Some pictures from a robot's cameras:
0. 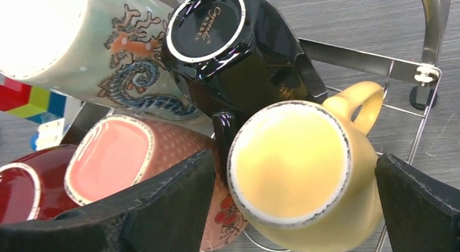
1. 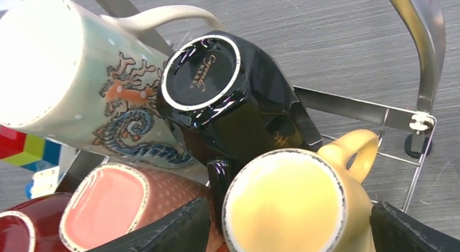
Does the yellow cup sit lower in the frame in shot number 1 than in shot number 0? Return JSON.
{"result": "yes"}
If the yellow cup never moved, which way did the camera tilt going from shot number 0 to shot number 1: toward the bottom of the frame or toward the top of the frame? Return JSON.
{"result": "toward the top of the frame"}
